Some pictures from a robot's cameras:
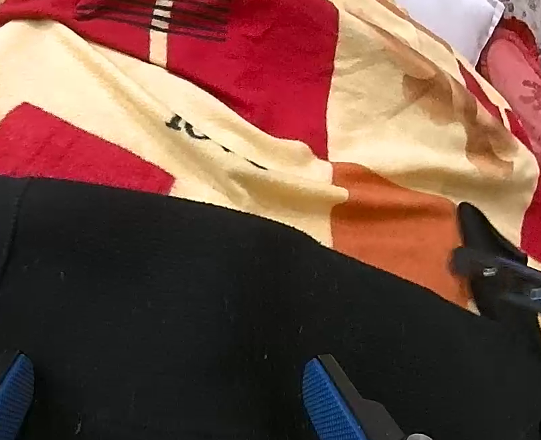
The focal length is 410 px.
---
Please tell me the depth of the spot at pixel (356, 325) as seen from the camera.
15.4 centimetres
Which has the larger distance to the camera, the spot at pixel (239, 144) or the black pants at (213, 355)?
the spot at pixel (239, 144)
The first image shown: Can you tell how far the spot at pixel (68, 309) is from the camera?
11.5 centimetres
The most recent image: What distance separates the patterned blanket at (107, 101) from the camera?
20.0 centimetres
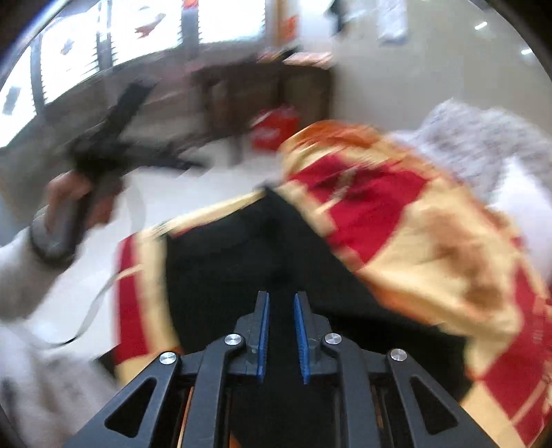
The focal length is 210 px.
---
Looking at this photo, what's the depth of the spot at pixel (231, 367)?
6.5 centimetres
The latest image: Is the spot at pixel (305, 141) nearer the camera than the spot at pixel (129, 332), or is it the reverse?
the spot at pixel (129, 332)
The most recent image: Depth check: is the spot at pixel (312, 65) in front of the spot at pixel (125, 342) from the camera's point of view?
no
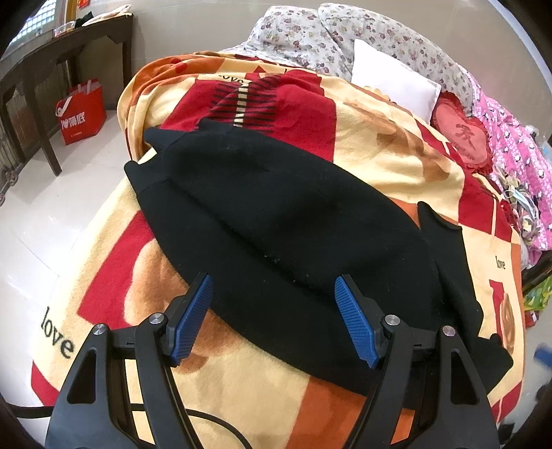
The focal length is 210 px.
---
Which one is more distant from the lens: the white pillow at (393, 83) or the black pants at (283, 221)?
the white pillow
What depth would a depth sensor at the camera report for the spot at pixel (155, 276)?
14.3 centimetres
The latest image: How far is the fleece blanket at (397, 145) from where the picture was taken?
25.0 centimetres
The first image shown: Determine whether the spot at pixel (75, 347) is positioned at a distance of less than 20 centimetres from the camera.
yes
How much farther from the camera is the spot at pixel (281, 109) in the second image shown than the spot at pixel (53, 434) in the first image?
152.1 centimetres
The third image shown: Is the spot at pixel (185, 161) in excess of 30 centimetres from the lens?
no
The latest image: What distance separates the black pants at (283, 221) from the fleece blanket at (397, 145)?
22.7 centimetres
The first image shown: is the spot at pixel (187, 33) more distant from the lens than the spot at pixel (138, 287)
yes
